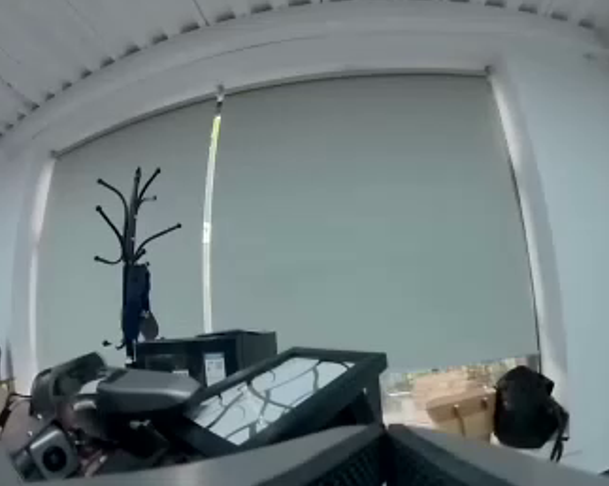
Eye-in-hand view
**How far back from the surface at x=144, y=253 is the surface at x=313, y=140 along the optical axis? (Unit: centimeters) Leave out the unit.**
49

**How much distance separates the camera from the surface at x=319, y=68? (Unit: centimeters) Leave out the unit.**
173

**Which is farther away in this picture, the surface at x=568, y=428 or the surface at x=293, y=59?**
surface at x=293, y=59

